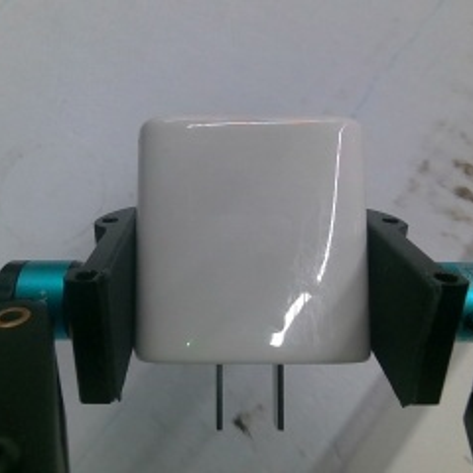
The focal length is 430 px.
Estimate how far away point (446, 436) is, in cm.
13.5
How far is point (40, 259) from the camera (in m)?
0.186
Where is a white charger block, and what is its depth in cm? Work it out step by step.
Position in the image: (251, 211)
Edge pixels: (253, 119), (253, 361)
Size in the image = 361 − 119 = 242 px
True size ≈ 5.3 cm
Depth = focal length × true size / size in the image = 430 × 5.3 / 242 = 9.4 cm
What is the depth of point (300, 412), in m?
0.166
